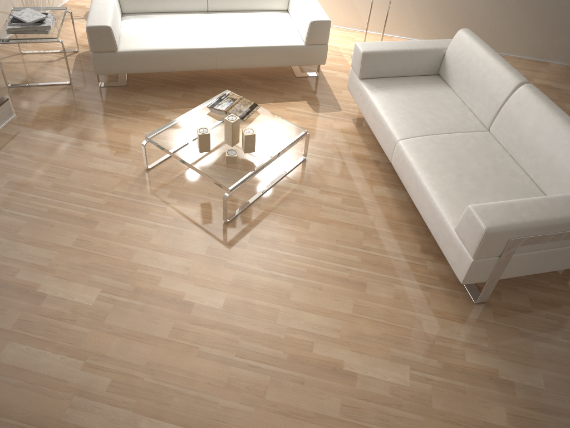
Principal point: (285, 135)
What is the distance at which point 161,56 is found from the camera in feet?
11.7

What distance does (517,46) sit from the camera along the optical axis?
184 inches

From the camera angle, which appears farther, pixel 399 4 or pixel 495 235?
pixel 399 4

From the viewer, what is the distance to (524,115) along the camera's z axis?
2746 millimetres

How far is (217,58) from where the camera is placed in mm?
3685

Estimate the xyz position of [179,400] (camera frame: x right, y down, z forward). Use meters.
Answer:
(-0.43, 1.09, 2.01)

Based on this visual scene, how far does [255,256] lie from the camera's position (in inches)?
103

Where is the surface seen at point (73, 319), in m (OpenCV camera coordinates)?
(-0.98, 0.85, 2.25)

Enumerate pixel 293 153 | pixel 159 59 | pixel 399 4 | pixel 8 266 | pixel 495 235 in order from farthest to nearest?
pixel 399 4 → pixel 159 59 → pixel 293 153 → pixel 8 266 → pixel 495 235

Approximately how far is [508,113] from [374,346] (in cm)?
154

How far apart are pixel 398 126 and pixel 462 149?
0.39 m

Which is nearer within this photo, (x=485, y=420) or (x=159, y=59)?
(x=485, y=420)

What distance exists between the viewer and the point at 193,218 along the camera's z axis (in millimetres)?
2796

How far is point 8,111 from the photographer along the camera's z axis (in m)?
3.36

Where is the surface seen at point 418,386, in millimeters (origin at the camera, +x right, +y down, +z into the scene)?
(584, 1092, 2127)

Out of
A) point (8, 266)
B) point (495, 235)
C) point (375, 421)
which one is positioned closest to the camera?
point (375, 421)

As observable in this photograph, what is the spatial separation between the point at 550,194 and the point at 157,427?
7.07 feet

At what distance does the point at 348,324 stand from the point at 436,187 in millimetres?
837

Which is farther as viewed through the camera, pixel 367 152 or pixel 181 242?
pixel 367 152

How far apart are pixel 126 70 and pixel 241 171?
55.5 inches

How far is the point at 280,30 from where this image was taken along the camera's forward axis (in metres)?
3.90

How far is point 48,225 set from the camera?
2.68 meters

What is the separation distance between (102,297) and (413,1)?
372 centimetres
